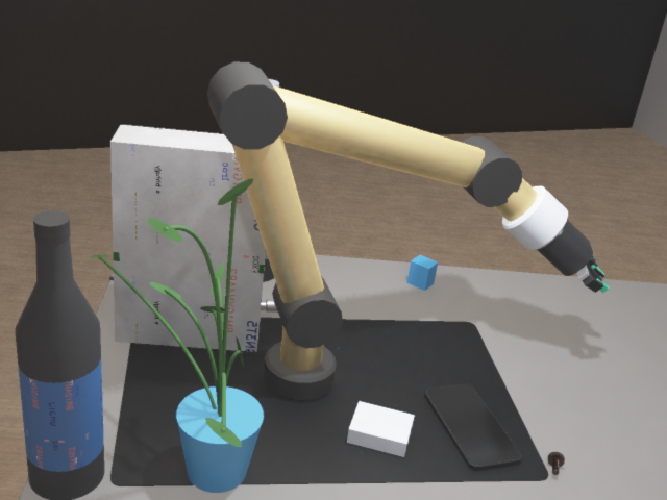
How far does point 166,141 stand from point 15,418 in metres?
1.369

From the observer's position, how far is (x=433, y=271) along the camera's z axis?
1.258 m

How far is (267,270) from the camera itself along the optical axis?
1.221 m

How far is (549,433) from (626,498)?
0.388ft

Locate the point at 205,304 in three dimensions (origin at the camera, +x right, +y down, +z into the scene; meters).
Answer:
(-0.163, 0.070, 1.029)

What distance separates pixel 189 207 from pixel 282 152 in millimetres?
175

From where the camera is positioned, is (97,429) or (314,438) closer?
(97,429)

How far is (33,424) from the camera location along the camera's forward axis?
772 mm

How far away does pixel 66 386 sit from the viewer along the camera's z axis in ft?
2.456

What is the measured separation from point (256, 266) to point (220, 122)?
261 millimetres

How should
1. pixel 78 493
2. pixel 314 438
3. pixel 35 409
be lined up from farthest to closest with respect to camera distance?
pixel 314 438
pixel 78 493
pixel 35 409

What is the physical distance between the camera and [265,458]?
0.897m

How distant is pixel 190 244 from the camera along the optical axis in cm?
98.6

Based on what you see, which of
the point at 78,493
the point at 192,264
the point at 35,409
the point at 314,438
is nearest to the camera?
the point at 35,409

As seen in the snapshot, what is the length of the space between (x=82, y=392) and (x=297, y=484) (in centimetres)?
25.5

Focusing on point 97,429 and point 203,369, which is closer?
point 97,429

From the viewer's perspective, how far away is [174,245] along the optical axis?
38.84 inches

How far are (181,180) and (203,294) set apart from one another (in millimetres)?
157

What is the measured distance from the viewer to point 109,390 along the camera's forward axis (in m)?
0.971

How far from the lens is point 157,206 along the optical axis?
3.153 ft

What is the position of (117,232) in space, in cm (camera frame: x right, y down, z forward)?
(-26.2, -2.1, 97.6)

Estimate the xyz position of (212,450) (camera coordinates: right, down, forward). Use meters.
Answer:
(-0.121, 0.199, 0.802)

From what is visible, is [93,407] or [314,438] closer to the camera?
[93,407]
